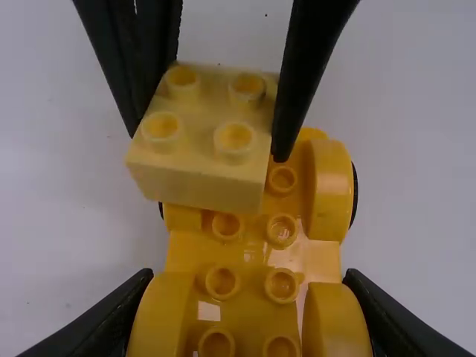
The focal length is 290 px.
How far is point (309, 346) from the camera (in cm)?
7.1
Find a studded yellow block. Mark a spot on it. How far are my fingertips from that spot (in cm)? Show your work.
Where the fingertips would meet: pixel (245, 286), depth: about 9.5 cm
Studded yellow block: pixel (198, 152), depth: about 6.9 cm
Forward = object depth - fingertip depth = 6.9 - 9.5 = -2.6 cm
Right of the fingertips: about -1.1 cm
Down from the fingertips: about -4.1 cm
Distance = sqrt(forward^2 + right^2 + down^2) = sqrt((-2.6)^2 + (-1.1)^2 + (-4.1)^2) = 5.0 cm
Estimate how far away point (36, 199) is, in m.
0.110
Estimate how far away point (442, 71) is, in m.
0.140
